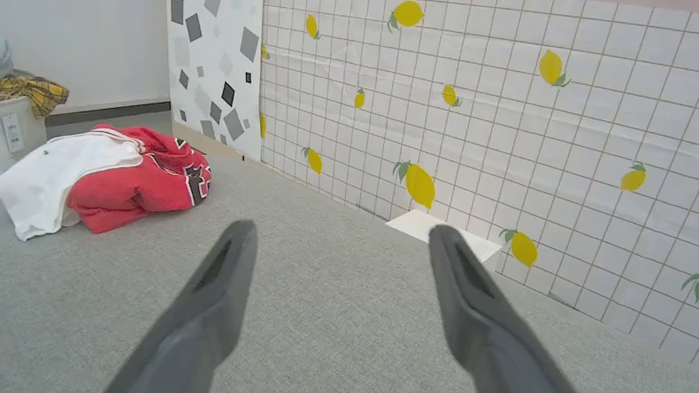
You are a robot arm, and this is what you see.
Seen from the camera, which is farther off, the spot at pixel (318, 301) or the spot at pixel (160, 4)? Reply in plain English.
Comparing the spot at pixel (160, 4) and the spot at pixel (318, 301), the more distant object is the spot at pixel (160, 4).
Estimate the camera's range to the spot at pixel (188, 249). Measure in centimeters. Reply in plain English.
The z-distance from the camera to the spot at pixel (188, 249) is 37.1 cm.
Taking depth into account, what's the distance between the spot at pixel (550, 168) and the spot at pixel (596, 49) in centimeters? Reply in plain English.
The spot at pixel (550, 168) and the spot at pixel (596, 49) sit about 21.3 cm from each other.
In this image, which is closer: the spot at pixel (244, 352) or the spot at pixel (550, 168)? Reply in plain English.
Of the spot at pixel (244, 352) and the spot at pixel (550, 168), the one in front from the camera's view is the spot at pixel (244, 352).
